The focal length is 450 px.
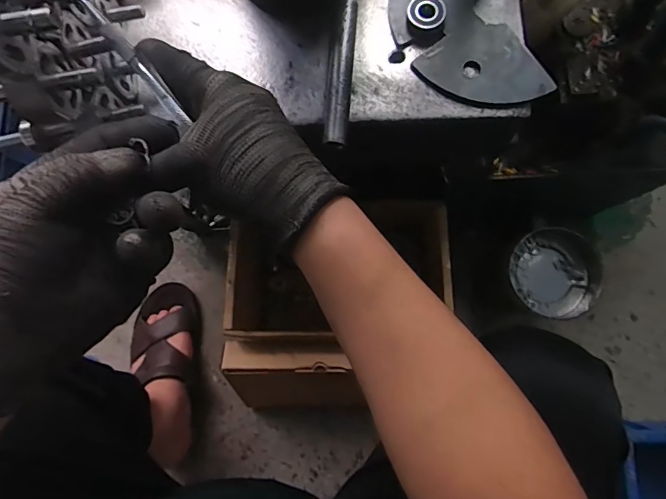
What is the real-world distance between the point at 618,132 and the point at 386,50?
0.301 metres

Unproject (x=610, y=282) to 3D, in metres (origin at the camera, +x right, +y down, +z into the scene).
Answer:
(0.532, 0.064, 0.841)

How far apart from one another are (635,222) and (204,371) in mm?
843

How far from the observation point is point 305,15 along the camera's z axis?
1.352ft

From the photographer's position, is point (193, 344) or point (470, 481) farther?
point (193, 344)

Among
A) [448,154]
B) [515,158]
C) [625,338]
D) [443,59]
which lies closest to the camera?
[443,59]

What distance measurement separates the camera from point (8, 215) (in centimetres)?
20.9

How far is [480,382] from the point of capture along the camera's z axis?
0.271m

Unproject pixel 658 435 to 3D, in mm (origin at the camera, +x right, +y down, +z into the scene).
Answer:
(470, 268, 634)

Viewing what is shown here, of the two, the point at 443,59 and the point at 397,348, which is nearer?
the point at 397,348

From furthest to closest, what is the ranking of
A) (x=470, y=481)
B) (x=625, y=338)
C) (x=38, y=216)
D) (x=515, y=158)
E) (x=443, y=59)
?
(x=625, y=338) → (x=515, y=158) → (x=443, y=59) → (x=470, y=481) → (x=38, y=216)

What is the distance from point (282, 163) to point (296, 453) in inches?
26.62

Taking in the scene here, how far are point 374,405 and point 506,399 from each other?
0.081 meters

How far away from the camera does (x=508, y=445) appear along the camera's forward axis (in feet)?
0.815

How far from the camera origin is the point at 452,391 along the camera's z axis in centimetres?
26.2

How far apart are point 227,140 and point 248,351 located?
0.445 meters

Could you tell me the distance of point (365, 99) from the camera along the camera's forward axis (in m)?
0.406

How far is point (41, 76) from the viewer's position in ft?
0.954

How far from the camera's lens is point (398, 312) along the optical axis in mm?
263

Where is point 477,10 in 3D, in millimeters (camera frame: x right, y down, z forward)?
(136, -225, 411)

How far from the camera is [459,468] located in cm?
25.2

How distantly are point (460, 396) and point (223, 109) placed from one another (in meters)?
0.219
